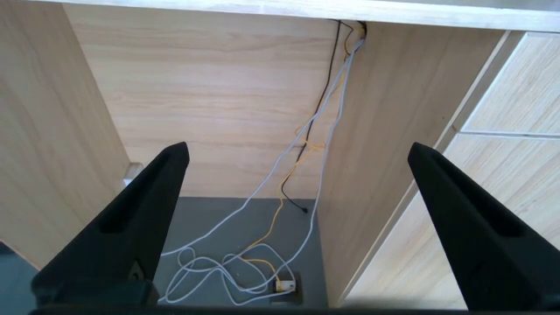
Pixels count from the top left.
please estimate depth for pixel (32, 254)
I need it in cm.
about 69.1 cm
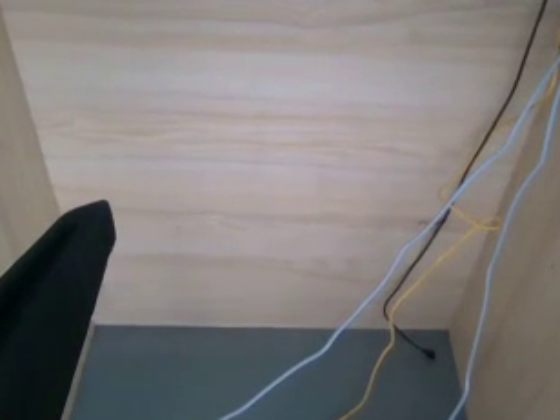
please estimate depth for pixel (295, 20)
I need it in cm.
about 82.7 cm
